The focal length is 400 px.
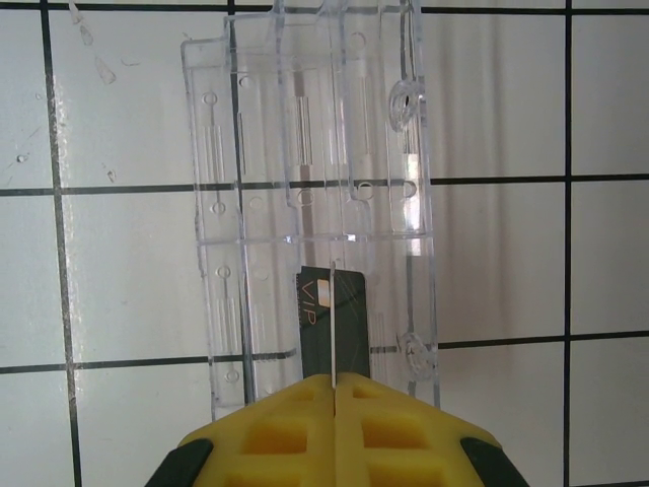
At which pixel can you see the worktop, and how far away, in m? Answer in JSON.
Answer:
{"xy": [123, 274], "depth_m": 0.227}

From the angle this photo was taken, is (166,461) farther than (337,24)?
No

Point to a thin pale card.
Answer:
(332, 294)

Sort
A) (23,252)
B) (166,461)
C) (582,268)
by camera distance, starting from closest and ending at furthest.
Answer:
1. (166,461)
2. (23,252)
3. (582,268)

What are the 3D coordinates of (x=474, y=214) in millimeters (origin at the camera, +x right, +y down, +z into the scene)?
(90, -20, 241)

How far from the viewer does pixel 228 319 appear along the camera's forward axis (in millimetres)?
233

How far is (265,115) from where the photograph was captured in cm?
22.8

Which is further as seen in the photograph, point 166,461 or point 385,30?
point 385,30

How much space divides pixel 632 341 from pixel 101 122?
1.141 ft

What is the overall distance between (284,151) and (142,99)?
0.274 ft

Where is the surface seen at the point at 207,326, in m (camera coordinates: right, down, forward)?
(-0.068, 0.046, 0.232)

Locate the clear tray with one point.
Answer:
(304,152)

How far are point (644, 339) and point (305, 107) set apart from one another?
25.9 cm

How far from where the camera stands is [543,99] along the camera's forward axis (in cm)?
24.0

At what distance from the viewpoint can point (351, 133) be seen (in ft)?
0.762

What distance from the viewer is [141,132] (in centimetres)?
22.3

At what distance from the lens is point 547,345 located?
25.0cm

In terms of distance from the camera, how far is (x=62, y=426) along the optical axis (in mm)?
229

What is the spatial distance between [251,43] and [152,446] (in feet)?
0.789

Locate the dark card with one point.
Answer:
(349, 325)

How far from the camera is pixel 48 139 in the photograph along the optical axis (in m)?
0.219
